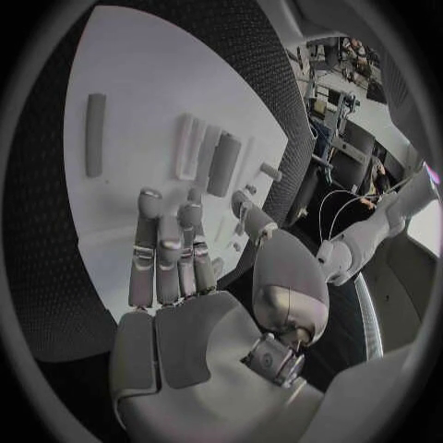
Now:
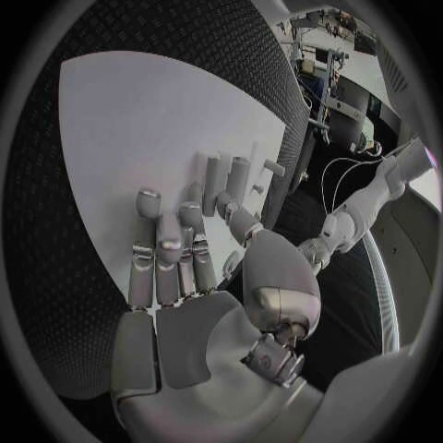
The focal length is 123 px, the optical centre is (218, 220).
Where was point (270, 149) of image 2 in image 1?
[269, 154]
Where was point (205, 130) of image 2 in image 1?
[201, 98]
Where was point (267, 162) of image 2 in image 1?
[264, 166]
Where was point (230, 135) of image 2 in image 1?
[226, 115]
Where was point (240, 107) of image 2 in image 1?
[240, 94]
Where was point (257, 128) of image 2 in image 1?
[257, 125]
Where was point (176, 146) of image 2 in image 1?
[171, 99]
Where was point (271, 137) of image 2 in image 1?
[271, 143]
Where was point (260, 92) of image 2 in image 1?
[264, 93]
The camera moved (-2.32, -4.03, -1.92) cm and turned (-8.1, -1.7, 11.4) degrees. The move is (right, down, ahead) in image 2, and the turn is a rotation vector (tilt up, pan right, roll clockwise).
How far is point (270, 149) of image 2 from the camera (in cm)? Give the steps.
Match in image 1: (269, 154)
Lens distortion: too large to triangulate
Estimated depth ≈ 23.9 cm
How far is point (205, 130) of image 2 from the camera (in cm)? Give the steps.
Match in image 1: (201, 98)
Lens distortion: too large to triangulate
Estimated depth ≈ 11.1 cm
